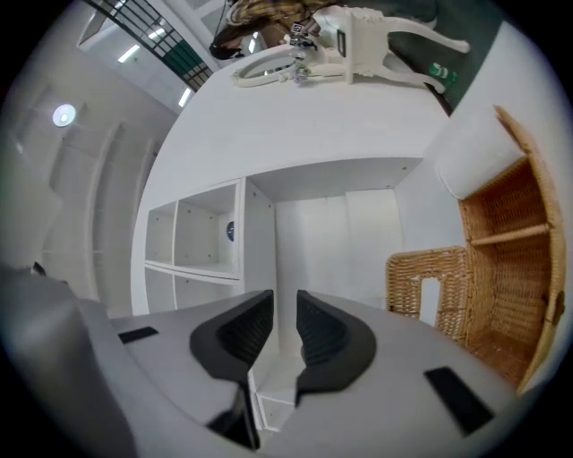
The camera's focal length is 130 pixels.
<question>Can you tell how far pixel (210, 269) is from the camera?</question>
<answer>Roughly 37.9 cm from the viewpoint.</answer>
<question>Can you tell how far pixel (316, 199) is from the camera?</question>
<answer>Roughly 55.9 cm from the viewpoint.</answer>
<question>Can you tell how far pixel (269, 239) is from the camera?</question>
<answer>Roughly 50.8 cm from the viewpoint.</answer>
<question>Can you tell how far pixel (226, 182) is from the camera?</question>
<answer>Roughly 38.3 cm from the viewpoint.</answer>
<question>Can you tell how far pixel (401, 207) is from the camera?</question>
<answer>Roughly 40.4 cm from the viewpoint.</answer>
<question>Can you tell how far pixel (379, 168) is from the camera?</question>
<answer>Roughly 32.2 cm from the viewpoint.</answer>
